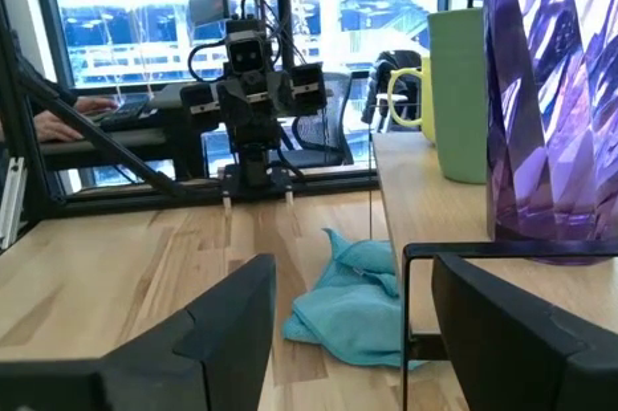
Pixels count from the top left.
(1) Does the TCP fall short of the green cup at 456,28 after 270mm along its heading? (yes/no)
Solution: No
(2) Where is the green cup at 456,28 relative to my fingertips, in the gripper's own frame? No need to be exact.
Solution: Right by 8cm / up by 6cm / forward by 21cm
